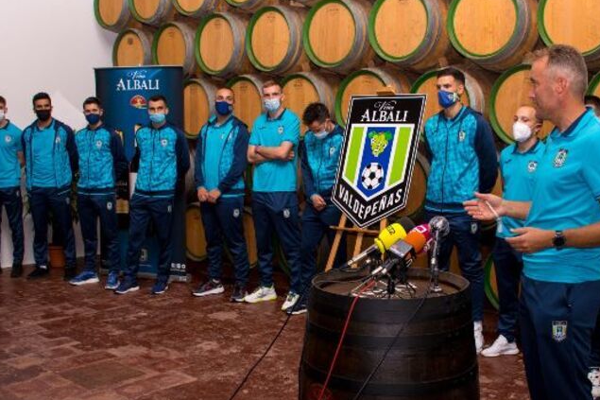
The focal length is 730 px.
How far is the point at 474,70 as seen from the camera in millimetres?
5676

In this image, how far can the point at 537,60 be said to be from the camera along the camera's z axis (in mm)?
2593

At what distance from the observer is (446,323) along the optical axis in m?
2.37

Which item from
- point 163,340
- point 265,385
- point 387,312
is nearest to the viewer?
point 387,312

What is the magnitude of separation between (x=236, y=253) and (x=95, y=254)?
1.76 m

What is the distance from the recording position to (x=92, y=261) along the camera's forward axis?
751cm

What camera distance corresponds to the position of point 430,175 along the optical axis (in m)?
5.28

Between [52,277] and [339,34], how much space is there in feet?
12.8

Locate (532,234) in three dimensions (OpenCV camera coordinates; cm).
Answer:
(80, 12, 245)

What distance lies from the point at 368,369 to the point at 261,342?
286 centimetres

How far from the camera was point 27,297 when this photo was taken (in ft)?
22.0

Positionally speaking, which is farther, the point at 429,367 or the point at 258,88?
the point at 258,88

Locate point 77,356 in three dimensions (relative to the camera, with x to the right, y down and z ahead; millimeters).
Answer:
(-1452, 1025, 4867)

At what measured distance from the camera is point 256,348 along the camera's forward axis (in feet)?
16.3

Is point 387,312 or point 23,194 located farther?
point 23,194

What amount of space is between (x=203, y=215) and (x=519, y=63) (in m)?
3.12

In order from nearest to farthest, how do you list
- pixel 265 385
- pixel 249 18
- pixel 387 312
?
1. pixel 387 312
2. pixel 265 385
3. pixel 249 18

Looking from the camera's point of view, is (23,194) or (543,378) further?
(23,194)

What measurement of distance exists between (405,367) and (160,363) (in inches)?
107

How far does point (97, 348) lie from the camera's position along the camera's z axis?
505cm

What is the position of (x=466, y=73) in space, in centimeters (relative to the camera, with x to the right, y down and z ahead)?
(129, -98, 561)

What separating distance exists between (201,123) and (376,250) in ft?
17.5

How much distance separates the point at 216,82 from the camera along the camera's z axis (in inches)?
304
